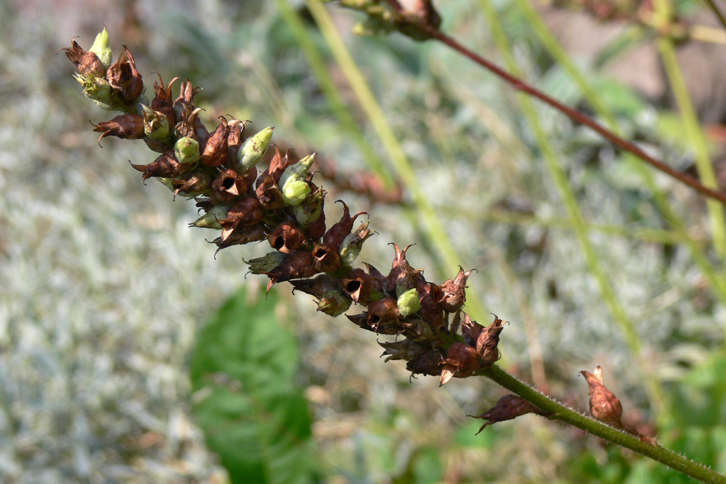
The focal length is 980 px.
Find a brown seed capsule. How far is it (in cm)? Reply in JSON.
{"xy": [508, 410], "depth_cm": 15.6}
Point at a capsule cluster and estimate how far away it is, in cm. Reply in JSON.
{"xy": [284, 218], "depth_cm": 15.6}
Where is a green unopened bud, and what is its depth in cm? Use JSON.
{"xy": [296, 181], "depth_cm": 15.0}
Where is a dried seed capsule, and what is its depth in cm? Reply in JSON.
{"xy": [253, 149], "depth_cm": 15.3}
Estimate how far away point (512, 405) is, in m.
0.157
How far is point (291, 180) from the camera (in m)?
0.151
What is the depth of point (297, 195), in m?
0.149
